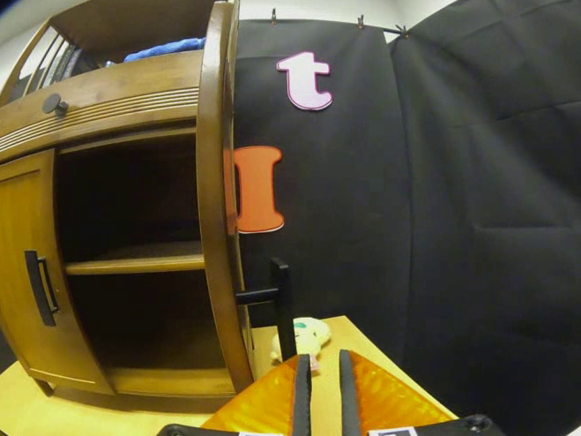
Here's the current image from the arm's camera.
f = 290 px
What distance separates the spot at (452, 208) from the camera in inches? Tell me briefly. It's 35.0 inches away.
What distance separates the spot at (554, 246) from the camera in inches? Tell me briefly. It's 19.2 inches away.
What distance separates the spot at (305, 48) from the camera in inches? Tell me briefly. It's 43.2 inches away.
